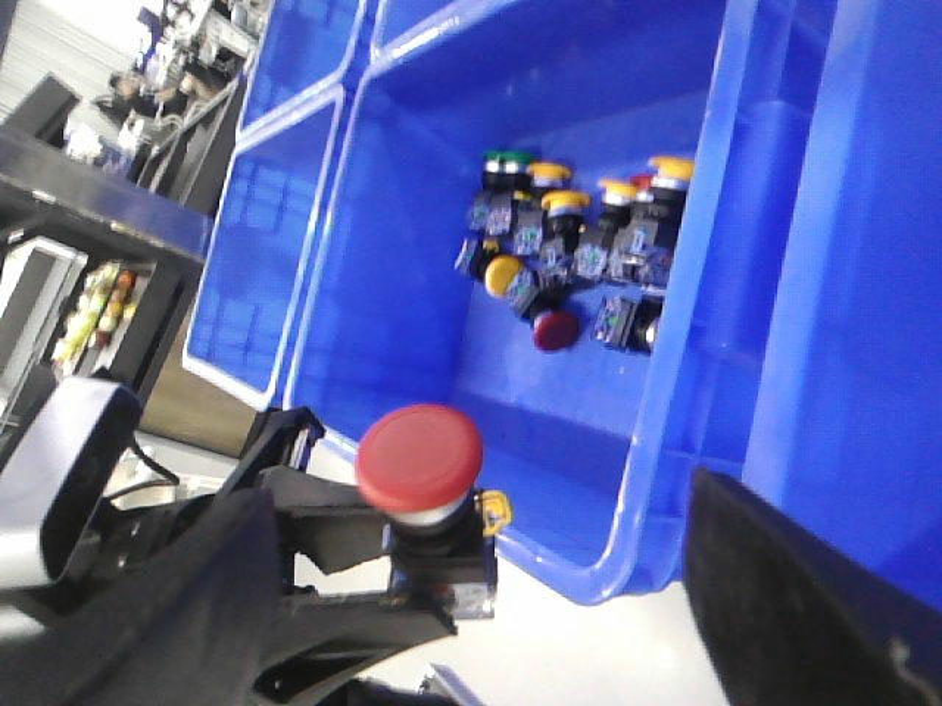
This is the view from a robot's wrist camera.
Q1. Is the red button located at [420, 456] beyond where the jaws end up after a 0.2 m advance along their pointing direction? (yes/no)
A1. no

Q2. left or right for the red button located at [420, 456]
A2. left

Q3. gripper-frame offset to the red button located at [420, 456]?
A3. left by 0.015 m; down by 0.031 m; forward by 0.079 m

